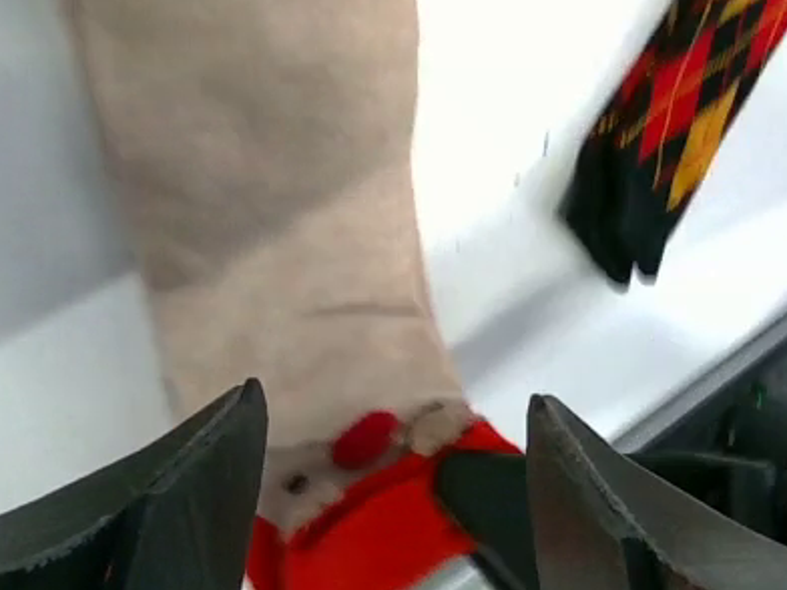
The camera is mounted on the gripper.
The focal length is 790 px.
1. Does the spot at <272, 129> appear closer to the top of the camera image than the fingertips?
yes
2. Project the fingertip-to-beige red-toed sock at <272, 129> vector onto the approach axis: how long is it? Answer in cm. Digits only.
6.8
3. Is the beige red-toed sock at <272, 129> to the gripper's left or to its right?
left
